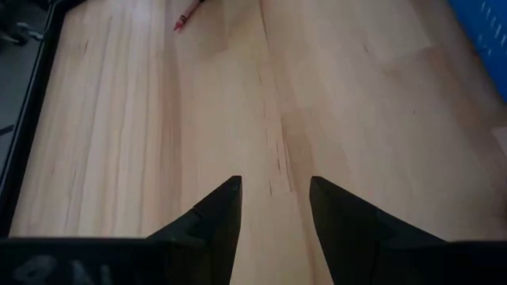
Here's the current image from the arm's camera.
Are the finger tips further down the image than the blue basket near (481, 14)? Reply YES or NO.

YES

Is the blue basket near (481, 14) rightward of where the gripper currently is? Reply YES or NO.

YES

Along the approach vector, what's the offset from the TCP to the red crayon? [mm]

286 mm

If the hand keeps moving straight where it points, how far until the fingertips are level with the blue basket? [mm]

84 mm

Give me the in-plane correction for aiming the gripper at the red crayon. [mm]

Left by 105 mm and up by 101 mm

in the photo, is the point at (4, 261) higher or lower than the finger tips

Lower

